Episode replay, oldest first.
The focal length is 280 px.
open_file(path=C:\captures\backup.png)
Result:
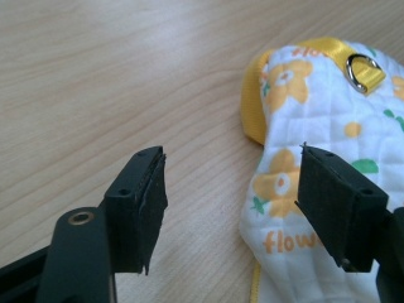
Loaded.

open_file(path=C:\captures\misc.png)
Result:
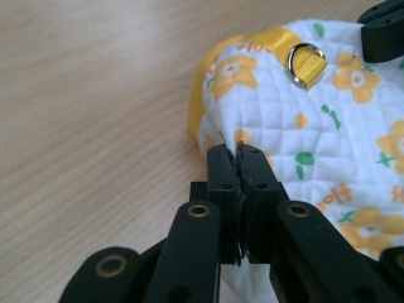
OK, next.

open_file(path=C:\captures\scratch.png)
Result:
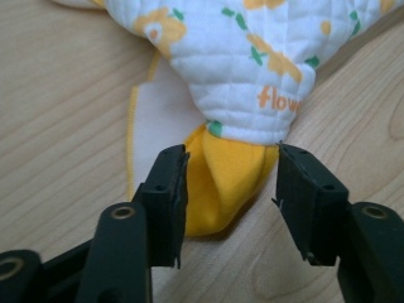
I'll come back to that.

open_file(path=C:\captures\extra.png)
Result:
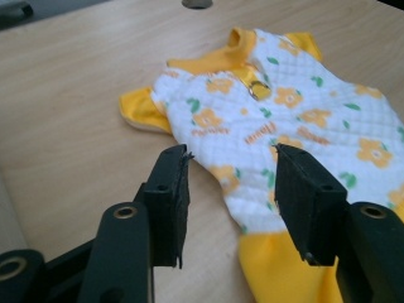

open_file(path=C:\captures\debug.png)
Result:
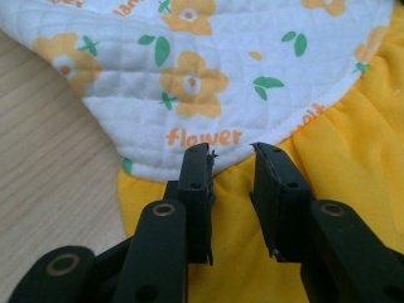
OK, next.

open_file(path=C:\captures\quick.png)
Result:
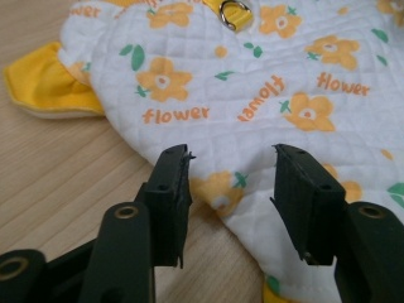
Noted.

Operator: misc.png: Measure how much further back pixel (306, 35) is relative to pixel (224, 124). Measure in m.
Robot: It's 0.033 m farther away.
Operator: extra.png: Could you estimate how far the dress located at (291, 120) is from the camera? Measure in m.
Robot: Close to 0.249 m.
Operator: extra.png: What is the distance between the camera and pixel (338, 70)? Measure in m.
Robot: 0.327 m from the camera.
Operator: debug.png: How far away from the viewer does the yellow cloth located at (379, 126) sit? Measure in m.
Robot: I'd say 0.104 m.
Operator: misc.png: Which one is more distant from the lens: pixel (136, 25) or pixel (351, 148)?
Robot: It's pixel (136, 25).
